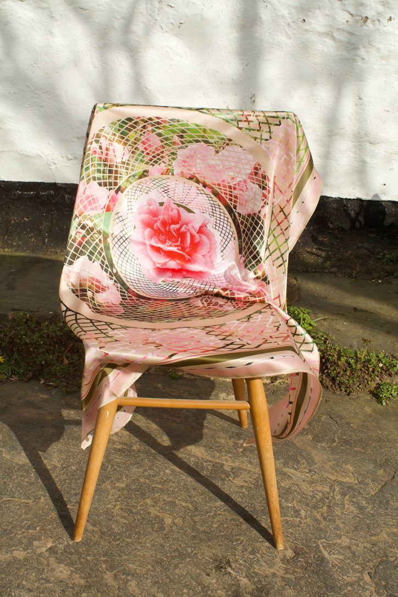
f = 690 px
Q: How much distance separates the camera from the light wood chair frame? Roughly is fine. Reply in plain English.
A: Depth: 1.3 metres.
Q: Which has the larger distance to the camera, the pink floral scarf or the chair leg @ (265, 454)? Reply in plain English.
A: The pink floral scarf is further.
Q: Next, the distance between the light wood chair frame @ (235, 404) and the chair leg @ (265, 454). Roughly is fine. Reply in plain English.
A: Looks like 0.1 metres.
